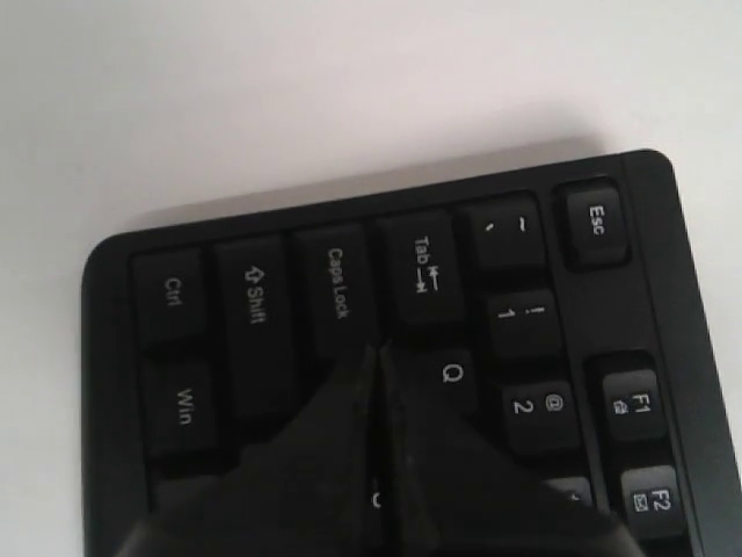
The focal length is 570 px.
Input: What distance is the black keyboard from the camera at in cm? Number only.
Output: 12.4
